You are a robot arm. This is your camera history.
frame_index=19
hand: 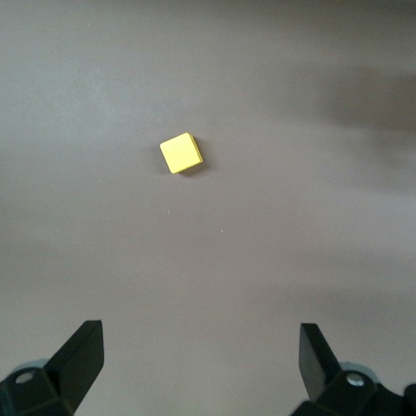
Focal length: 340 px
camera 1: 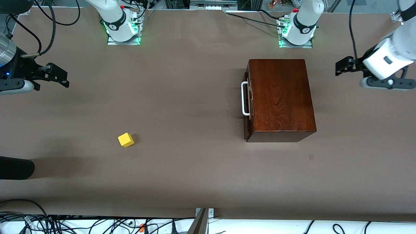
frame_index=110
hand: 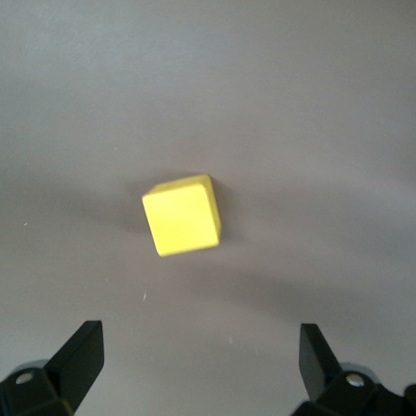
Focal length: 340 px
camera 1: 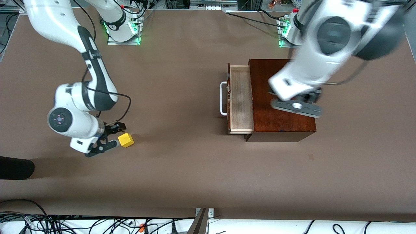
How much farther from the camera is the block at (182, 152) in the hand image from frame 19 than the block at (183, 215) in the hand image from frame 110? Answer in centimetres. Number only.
26.1

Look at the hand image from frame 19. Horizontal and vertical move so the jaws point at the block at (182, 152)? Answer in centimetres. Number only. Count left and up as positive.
+5.4, +10.5

